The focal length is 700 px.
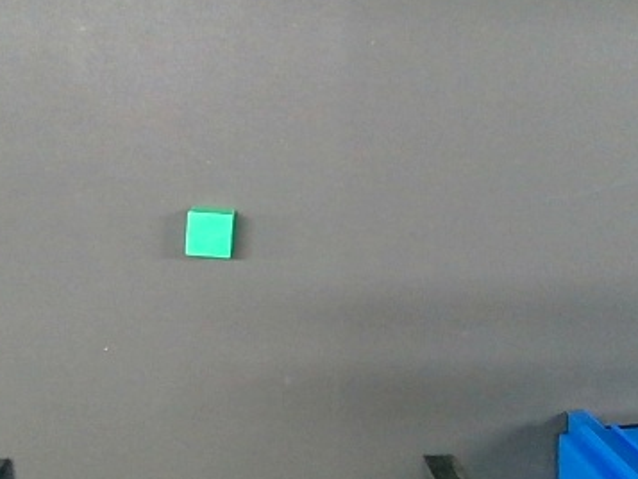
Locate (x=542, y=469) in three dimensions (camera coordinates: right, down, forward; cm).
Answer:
(19.9, 20.6, 63.5)

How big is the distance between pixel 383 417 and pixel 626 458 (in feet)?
0.631

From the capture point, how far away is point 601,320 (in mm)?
618

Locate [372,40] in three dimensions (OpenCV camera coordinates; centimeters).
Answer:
(4.2, -16.2, 56.7)

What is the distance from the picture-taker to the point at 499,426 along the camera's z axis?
62.6cm

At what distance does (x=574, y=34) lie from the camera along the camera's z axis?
0.579 metres

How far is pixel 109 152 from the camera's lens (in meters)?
0.566

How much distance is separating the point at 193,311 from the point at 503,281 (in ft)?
0.874

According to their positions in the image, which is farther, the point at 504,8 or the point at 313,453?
the point at 313,453

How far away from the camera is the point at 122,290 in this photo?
584 millimetres

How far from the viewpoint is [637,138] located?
595mm

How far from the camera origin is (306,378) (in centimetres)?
60.7

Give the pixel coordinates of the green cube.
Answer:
[211,235]

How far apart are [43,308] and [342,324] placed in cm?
25.8

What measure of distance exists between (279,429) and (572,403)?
0.260m

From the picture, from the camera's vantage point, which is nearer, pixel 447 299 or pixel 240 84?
pixel 240 84

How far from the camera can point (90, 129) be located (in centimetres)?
56.1
